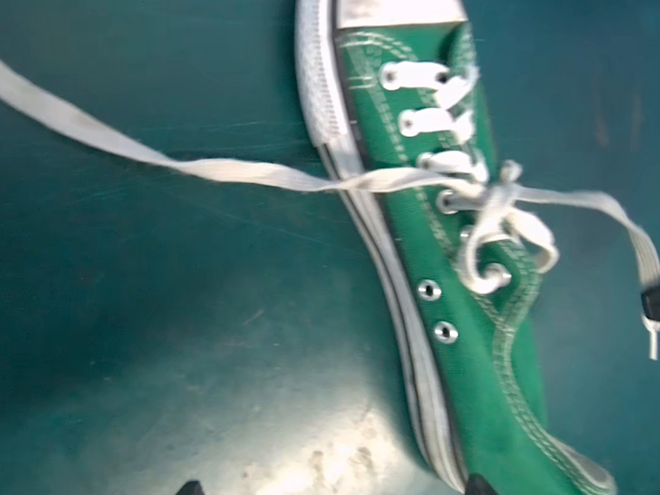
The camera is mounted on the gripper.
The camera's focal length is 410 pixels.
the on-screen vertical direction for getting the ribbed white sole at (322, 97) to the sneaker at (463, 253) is down
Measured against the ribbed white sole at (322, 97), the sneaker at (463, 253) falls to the right in the image.
